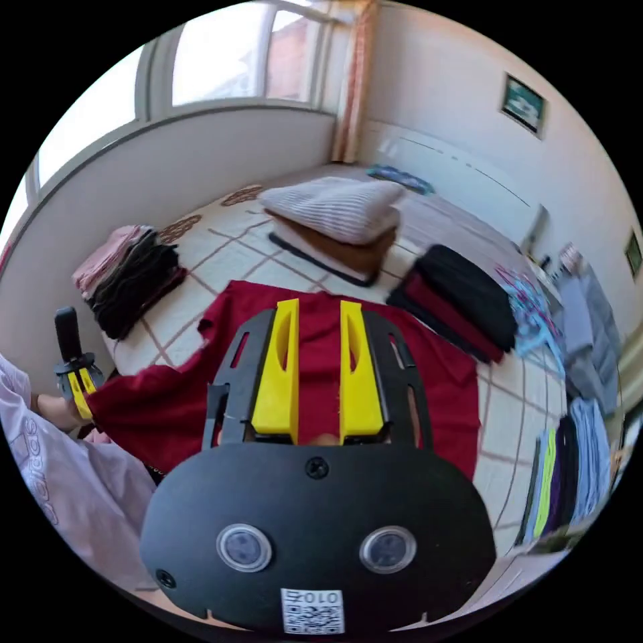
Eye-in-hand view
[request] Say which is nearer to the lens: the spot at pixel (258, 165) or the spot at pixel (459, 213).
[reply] the spot at pixel (258, 165)
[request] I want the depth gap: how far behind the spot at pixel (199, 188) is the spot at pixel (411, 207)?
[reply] 45.3 cm
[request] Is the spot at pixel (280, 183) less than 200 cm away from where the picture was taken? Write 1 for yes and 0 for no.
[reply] 1
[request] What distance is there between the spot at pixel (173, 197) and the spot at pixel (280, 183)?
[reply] 81.8 cm
